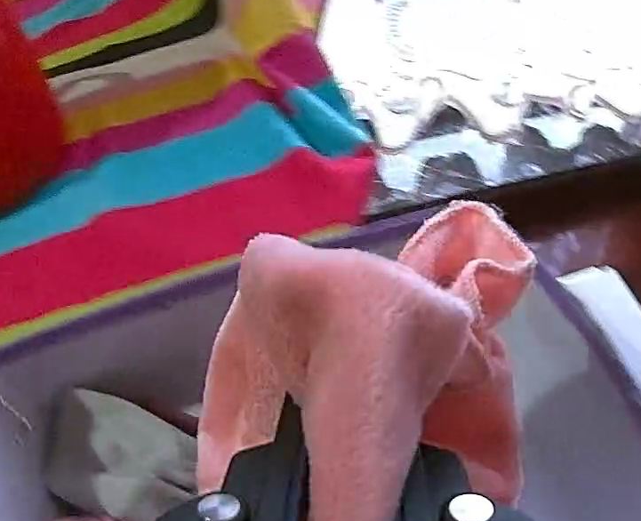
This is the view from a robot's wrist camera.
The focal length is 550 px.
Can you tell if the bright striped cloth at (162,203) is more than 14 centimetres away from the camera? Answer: Yes
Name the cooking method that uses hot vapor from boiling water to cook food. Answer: Steaming
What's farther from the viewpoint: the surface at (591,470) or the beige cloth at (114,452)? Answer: The beige cloth at (114,452)
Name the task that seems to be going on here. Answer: Moving a cloth into or out of a bin
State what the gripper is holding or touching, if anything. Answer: The gripper is holding a fuzzy peach-pink cloth between its black fingers.
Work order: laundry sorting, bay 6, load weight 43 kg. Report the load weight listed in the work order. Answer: The listed load weight is 43 kg.
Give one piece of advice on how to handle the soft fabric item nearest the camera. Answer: Grip it firmly by a thick fold and lift it slowly so it doesn't slip or snag on the bin's edge.
